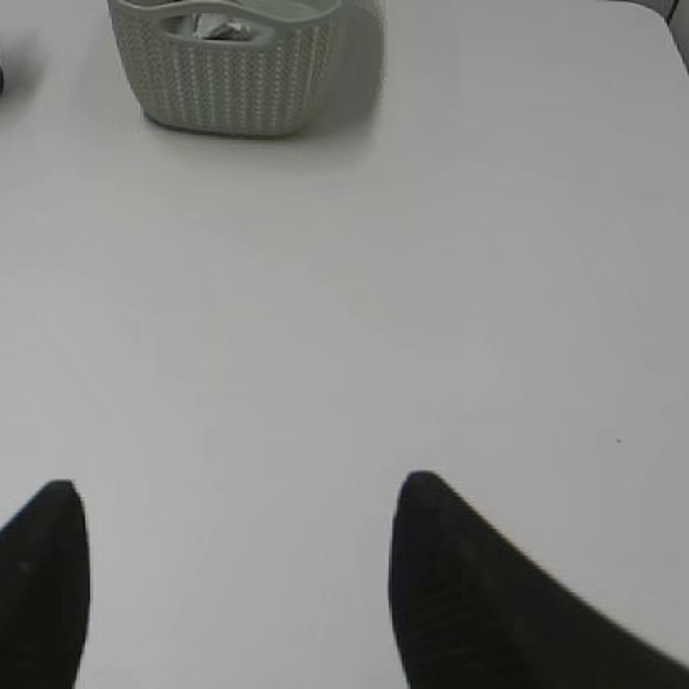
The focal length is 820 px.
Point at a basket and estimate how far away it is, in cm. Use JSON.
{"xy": [261, 87], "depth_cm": 49.5}
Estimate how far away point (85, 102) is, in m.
0.558
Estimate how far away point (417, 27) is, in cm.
61.5
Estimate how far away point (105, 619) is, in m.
0.332
